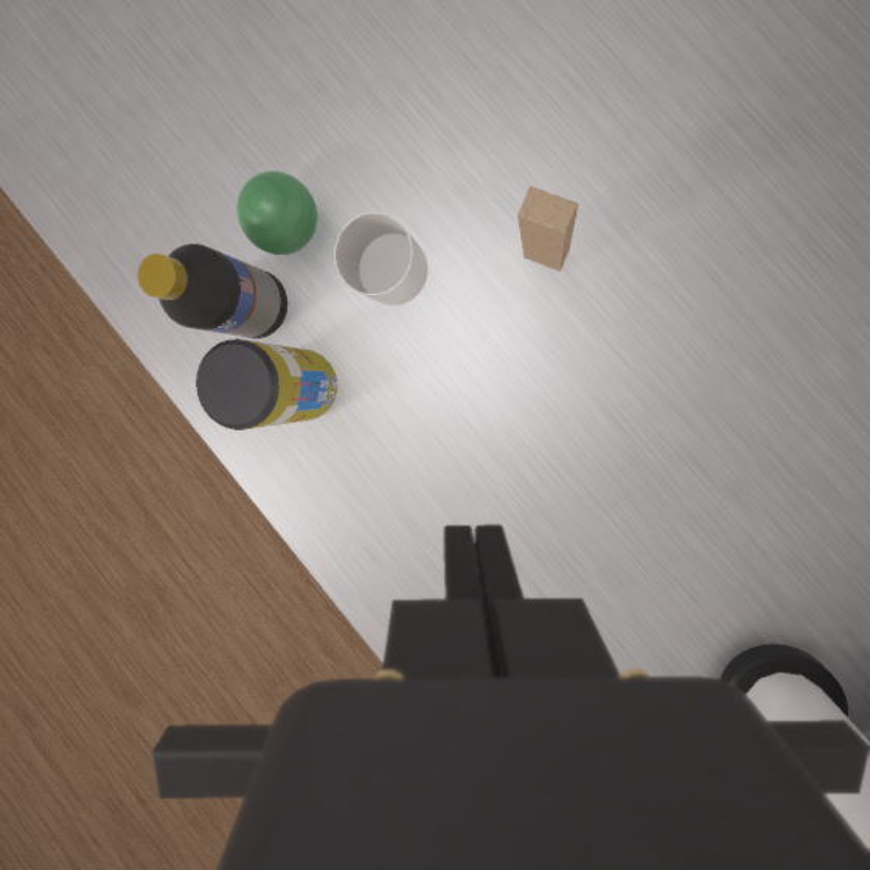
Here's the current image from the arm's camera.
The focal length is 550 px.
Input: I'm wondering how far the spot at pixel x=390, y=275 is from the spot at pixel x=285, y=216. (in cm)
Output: 9.8
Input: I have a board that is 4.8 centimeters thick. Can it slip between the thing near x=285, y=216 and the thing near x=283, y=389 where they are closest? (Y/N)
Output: Y
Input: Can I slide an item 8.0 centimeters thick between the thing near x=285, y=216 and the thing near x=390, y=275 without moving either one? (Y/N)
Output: N
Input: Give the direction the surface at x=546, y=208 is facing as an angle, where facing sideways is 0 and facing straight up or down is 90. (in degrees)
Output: 90
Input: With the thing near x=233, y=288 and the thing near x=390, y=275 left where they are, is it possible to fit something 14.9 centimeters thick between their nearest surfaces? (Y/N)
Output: N
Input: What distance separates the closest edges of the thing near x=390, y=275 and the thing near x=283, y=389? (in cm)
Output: 6.9
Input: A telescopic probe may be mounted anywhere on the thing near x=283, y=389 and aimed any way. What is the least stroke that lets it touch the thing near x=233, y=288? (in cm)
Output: 2.5
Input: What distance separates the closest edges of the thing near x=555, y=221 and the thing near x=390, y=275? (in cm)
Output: 8.2
